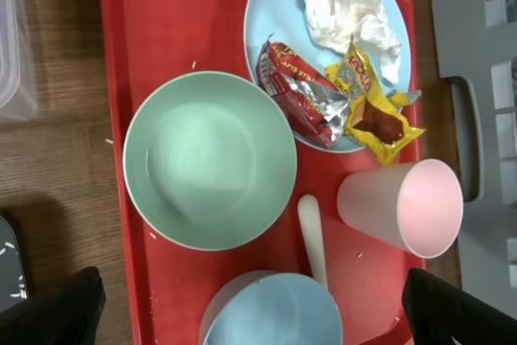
- Based on this wrist cam shot, is the yellow wrapper @ (x=377, y=126) left of where the TCP is now? Answer yes or no.
- no
- Based on this wrist cam shot, is the white tissue @ (x=358, y=18) left of where the TCP is now? Answer yes or no.
- no
- Based on this wrist cam shot, is the red wrapper @ (x=314, y=104) left of where the TCP is now? Answer yes or no.
- no
- Based on this wrist cam shot, is the white spoon @ (x=309, y=217) left of where the TCP is now? Answer yes or no.
- no
- How far forward along the gripper's pointing direction does the red wrapper @ (x=314, y=104) sit relative to the gripper's fingertips?
- The red wrapper @ (x=314, y=104): 161 millimeters.
